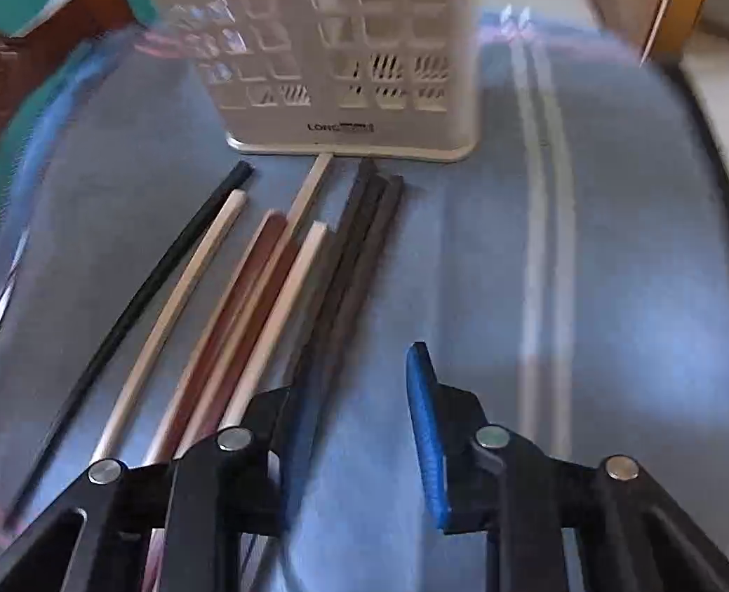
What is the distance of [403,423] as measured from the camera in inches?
5.53

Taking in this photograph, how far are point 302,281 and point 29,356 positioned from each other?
15.1 cm

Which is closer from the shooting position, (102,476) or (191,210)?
(102,476)

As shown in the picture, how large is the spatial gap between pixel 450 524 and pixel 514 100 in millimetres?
197

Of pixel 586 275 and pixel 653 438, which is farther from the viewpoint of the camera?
pixel 586 275

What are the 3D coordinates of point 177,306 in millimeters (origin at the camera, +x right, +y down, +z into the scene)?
(-79, 6, 171)

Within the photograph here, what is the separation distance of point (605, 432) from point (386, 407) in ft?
0.255

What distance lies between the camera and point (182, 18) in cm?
11.9

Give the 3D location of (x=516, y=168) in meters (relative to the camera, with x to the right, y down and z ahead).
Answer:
(0.068, -0.056, 0.178)

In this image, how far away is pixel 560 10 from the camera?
896 millimetres

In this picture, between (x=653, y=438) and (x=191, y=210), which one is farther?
(x=191, y=210)

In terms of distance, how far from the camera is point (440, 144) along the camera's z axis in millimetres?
178

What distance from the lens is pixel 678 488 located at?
11.3cm

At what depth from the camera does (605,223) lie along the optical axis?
0.527ft

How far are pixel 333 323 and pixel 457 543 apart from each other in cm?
9.0

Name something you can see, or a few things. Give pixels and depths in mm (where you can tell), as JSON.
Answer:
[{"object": "cloth", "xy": [510, 284], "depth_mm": 157}, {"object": "basket", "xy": [328, 3]}, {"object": "dark chopsticks", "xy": [349, 271], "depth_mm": 167}]

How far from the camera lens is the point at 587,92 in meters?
0.191

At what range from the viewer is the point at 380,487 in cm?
13.1
